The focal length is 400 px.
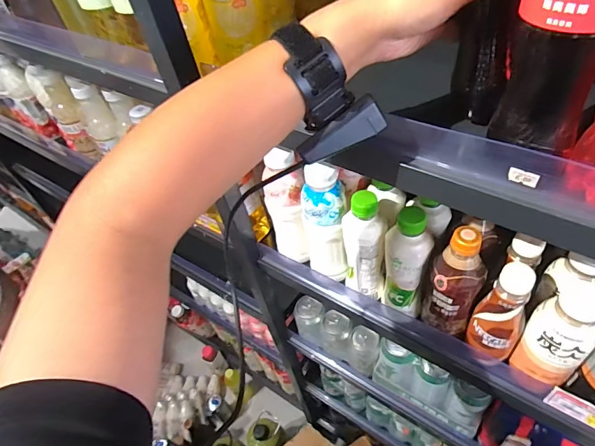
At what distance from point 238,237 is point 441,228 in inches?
12.35

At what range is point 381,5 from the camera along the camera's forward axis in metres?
0.267

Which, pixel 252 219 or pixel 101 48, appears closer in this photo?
pixel 101 48

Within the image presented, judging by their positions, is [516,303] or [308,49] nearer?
[308,49]

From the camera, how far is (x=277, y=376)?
1.282 metres

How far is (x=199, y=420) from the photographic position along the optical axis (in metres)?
1.361

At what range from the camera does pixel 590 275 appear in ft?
1.324

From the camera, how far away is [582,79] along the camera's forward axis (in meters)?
0.246

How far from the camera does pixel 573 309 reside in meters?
0.381

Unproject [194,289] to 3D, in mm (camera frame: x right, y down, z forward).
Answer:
(-288, 189, 1146)

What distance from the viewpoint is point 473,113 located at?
1.158 ft

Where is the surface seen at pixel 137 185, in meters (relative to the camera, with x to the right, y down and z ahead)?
(-0.096, -0.023, 0.247)

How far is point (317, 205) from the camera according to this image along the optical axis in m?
0.500

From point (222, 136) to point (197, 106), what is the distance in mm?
25

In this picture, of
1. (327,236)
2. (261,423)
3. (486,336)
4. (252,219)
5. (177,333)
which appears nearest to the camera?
(486,336)

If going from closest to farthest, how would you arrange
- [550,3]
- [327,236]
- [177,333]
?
[550,3] → [327,236] → [177,333]

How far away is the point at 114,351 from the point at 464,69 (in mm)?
342

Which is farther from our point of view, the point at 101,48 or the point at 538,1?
the point at 101,48

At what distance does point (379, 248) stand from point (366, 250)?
19mm

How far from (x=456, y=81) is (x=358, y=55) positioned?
0.406 feet

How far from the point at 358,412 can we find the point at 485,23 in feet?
3.147

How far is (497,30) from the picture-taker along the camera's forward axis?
1.014 feet

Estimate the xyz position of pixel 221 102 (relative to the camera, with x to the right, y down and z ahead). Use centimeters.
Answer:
(-4.9, -7.9, 26.2)
